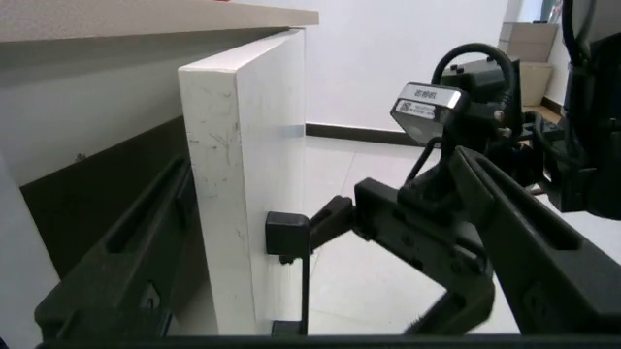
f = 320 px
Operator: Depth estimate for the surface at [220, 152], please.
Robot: approximately 10.6 cm
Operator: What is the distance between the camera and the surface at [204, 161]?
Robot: approximately 10.6 cm
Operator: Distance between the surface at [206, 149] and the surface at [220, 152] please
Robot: approximately 0.5 cm
